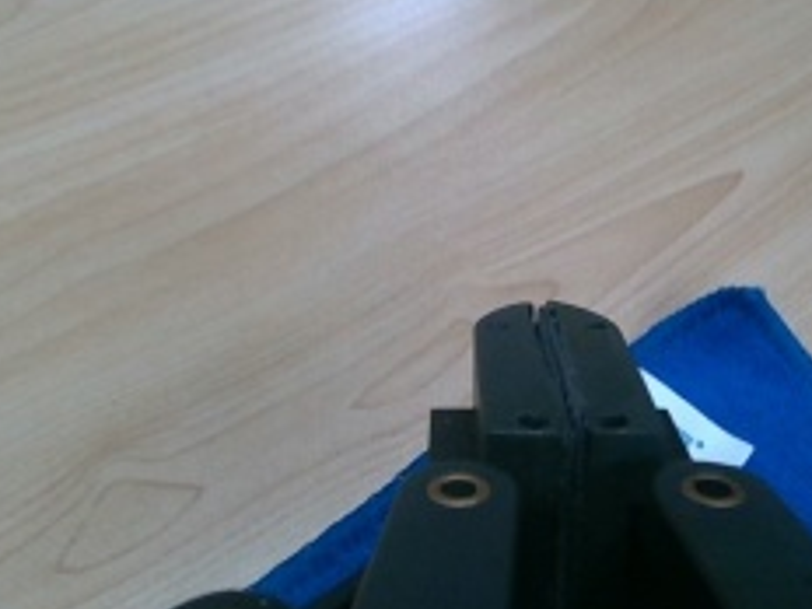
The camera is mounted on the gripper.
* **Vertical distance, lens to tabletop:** 164 mm
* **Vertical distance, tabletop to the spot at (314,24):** 0 mm
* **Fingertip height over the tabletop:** 63 mm
